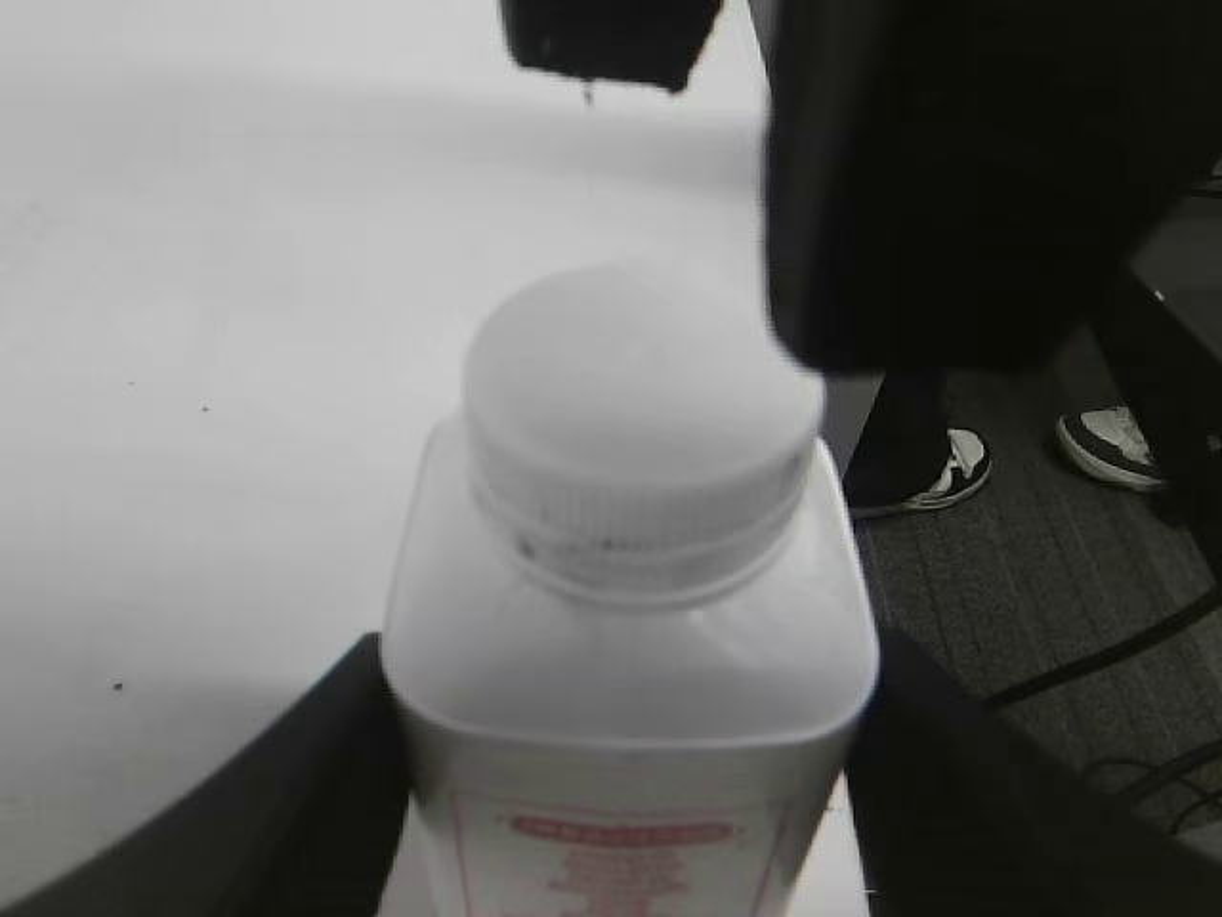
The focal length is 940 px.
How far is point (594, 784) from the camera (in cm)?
10.1
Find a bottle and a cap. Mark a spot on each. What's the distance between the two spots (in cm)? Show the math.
Bottle: at (631, 671), depth ≈ 9.8 cm
Cap: at (642, 423), depth ≈ 9.3 cm
Difference in the image plane ≈ 2.6 cm
Depth difference = 9.8 - 9.3 = 0.5 cm
Straight-line distance = √(difference in the image plane² + depth difference²) = √(2.6² + 0.5²) = 2.6 cm
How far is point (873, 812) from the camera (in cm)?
11.0
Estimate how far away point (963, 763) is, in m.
0.087
